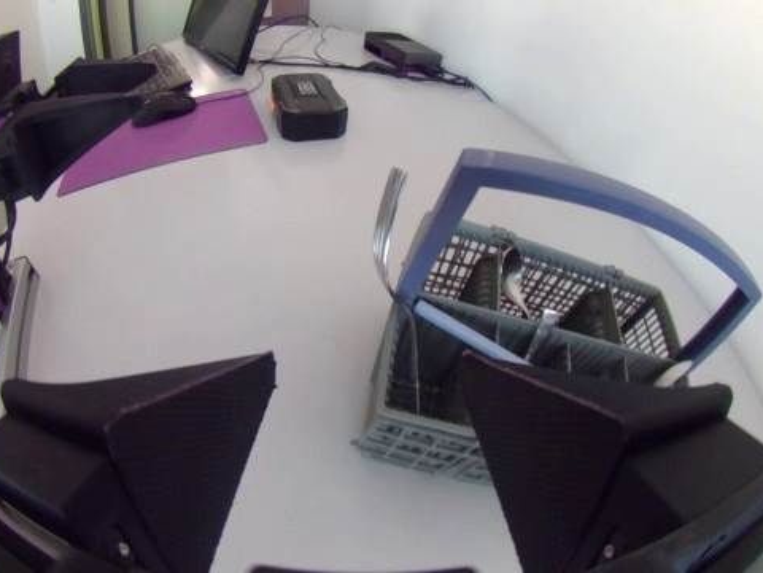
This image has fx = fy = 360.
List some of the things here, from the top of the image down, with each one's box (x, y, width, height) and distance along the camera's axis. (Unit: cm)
black electronic box: [364, 32, 78, 36], 78.9 cm
black electronic box: [270, 73, 78, 69], 49.3 cm
purple mouse pad: [57, 89, 210, 108], 54.0 cm
black computer mouse: [132, 91, 65, 36], 50.8 cm
silver spoon: [501, 247, 32, 73], 24.0 cm

